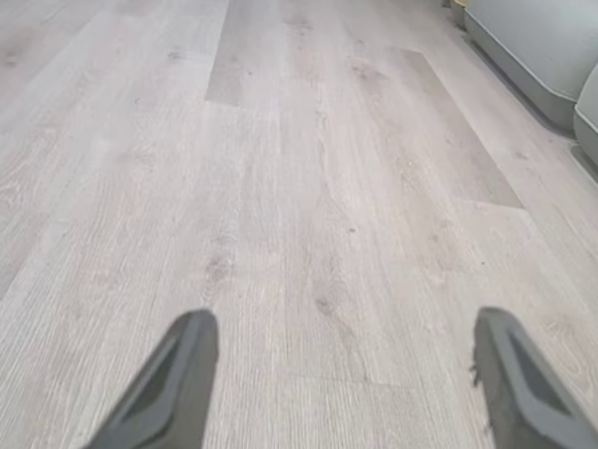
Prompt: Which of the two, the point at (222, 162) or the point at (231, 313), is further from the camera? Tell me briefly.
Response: It would be the point at (222, 162).

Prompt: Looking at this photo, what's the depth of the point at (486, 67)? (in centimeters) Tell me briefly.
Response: 241.6 cm, roughly.

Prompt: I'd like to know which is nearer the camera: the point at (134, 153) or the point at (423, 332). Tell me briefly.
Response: The point at (423, 332) is the nearer one.

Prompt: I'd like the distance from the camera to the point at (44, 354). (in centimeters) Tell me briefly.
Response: 78.6 cm.

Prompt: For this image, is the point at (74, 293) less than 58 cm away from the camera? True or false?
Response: False

